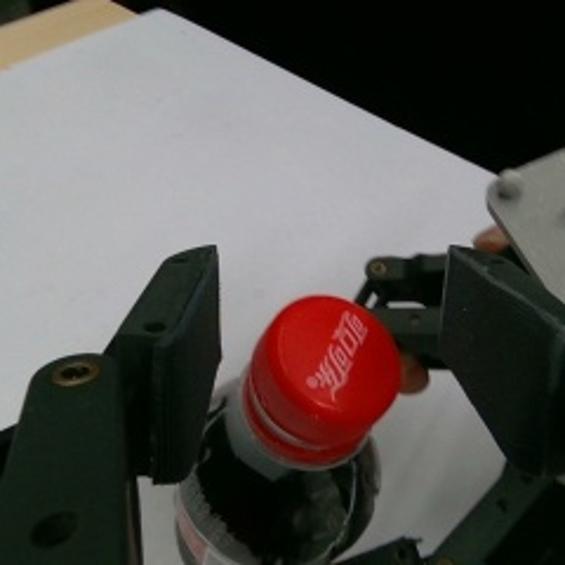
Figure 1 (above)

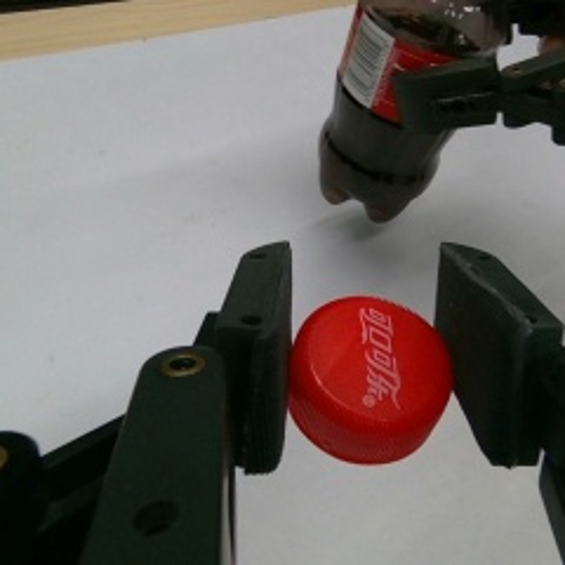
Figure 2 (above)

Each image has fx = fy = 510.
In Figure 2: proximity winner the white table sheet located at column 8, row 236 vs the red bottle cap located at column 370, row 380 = The red bottle cap.
